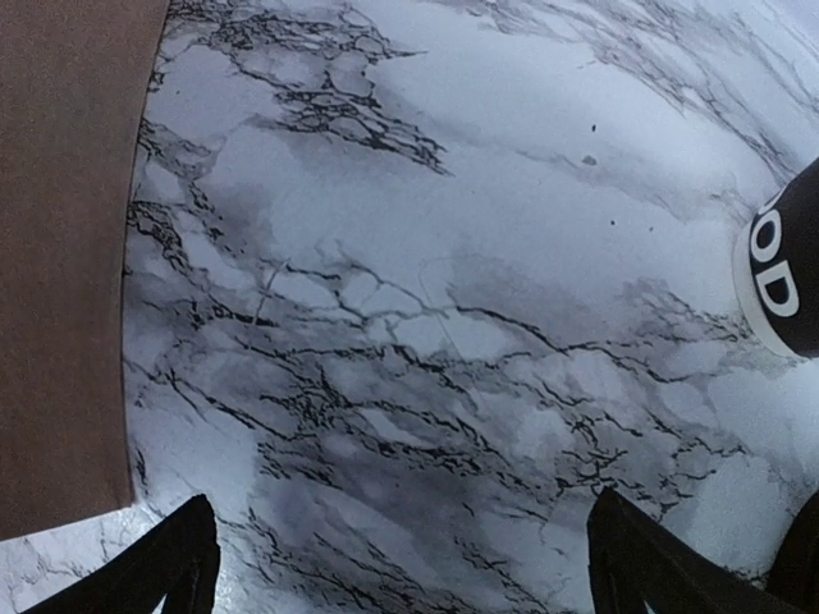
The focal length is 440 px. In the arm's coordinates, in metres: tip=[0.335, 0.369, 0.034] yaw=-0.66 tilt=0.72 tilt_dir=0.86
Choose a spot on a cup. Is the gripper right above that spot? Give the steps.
Cup: pixel (777, 246)
Where the gripper would land: (400, 508)
Error right in the image ≈ 0.133 m
Error up in the image ≈ 0.073 m
Image right, in the arm's axes = (cos(yaw), sin(yaw)) = (cos(-0.66), sin(-0.66)) = (0.790, -0.613)
Image up, in the arm's axes = (-sin(yaw), cos(yaw)) = (0.613, 0.790)
Move = error right · image right + error up · image up = 0.133 · (0.790, -0.613) + 0.073 · (0.613, 0.790) = (0.150, -0.024) m
Target = tip + move = (0.335, 0.369) + (0.150, -0.024) = (0.485, 0.345) m
Length of the move = √(0.150² + (-0.024)²) = 0.152 m
Lined up (within 0.02 m)? 0.152 ≥ 0.02, so no
